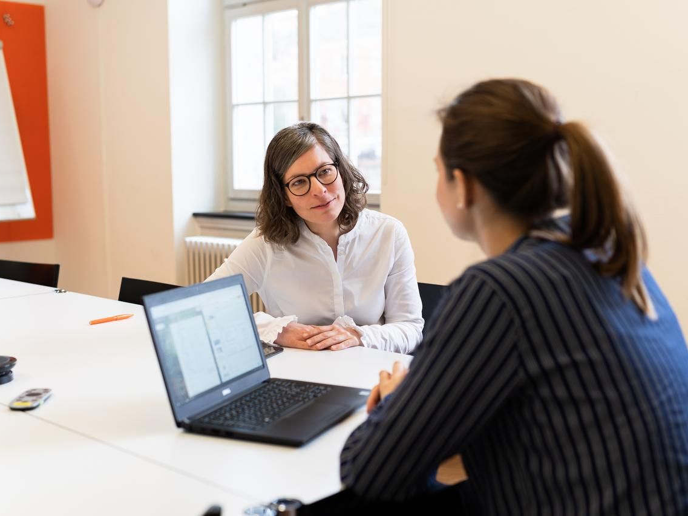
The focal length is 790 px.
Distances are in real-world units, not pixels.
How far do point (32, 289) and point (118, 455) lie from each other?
196 centimetres

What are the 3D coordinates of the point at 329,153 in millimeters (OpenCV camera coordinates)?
(-44, -319, 2421)

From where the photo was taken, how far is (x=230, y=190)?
16.7ft

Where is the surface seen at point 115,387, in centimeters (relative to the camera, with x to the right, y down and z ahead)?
(-52, 30, 181)

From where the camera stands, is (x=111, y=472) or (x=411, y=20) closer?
(x=111, y=472)

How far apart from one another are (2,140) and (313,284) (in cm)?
342

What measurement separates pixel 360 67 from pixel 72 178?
95.3 inches

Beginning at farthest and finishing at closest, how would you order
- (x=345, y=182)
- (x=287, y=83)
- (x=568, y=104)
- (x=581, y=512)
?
1. (x=287, y=83)
2. (x=568, y=104)
3. (x=345, y=182)
4. (x=581, y=512)

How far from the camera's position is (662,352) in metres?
1.09

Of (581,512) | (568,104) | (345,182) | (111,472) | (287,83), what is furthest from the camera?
(287,83)

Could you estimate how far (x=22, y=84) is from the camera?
5488 millimetres

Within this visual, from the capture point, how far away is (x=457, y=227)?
4.08 feet

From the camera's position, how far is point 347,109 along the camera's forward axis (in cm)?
439

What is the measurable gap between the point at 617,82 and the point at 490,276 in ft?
7.57

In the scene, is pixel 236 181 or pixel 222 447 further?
pixel 236 181

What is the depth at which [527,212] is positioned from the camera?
3.79 feet

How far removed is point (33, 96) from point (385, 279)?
160 inches

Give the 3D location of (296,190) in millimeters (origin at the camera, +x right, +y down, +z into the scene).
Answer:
(-140, -201, 2355)

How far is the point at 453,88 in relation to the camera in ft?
11.5

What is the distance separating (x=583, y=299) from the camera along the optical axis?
1056 millimetres

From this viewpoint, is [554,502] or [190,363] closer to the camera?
[554,502]

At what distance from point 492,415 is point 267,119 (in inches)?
155

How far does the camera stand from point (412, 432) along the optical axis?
43.0 inches
